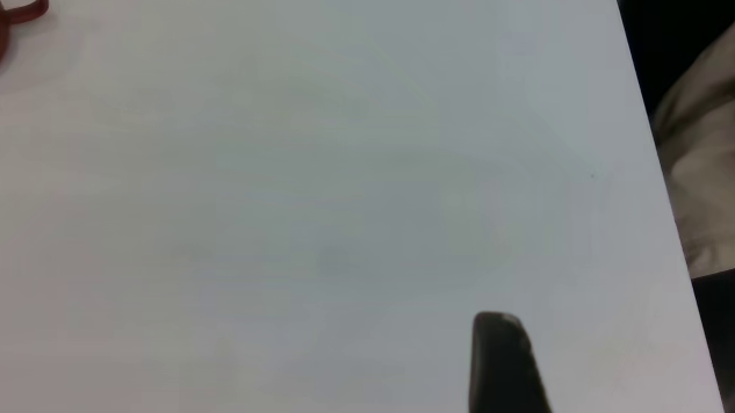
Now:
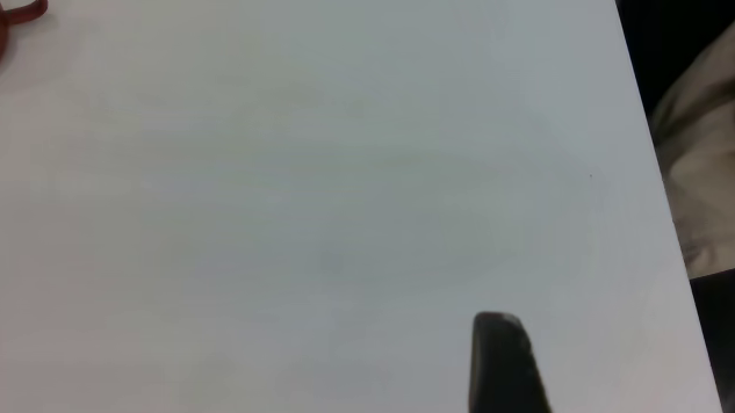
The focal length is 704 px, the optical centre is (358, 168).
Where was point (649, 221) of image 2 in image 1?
[650, 219]
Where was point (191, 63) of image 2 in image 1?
[191, 62]
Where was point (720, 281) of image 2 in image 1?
[721, 280]
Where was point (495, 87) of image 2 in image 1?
[495, 86]
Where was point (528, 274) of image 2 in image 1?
[529, 273]
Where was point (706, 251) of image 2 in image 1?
[708, 250]
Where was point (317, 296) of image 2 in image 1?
[318, 294]
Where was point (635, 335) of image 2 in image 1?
[636, 334]
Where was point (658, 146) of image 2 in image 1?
[660, 146]
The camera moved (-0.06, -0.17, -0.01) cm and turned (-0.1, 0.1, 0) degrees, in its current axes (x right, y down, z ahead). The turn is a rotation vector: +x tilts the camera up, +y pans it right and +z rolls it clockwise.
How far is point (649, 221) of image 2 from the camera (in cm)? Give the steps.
In image 1: (650, 219)
Lens distortion: small
Corrected for the turn = (650, 219) rotated by (0.1, -0.1, 0) degrees = (649, 218)
Disparity in y = 218 - 221 = -3 px, too small to triangulate
Estimated depth ≈ 50.9 cm
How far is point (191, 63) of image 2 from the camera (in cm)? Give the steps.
In image 1: (191, 62)
Lens distortion: small
Corrected for the turn = (191, 62) rotated by (0.1, -0.1, 0) degrees = (190, 61)
Disparity in y = 61 - 63 = -2 px, too small to triangulate
Estimated depth ≈ 55.0 cm
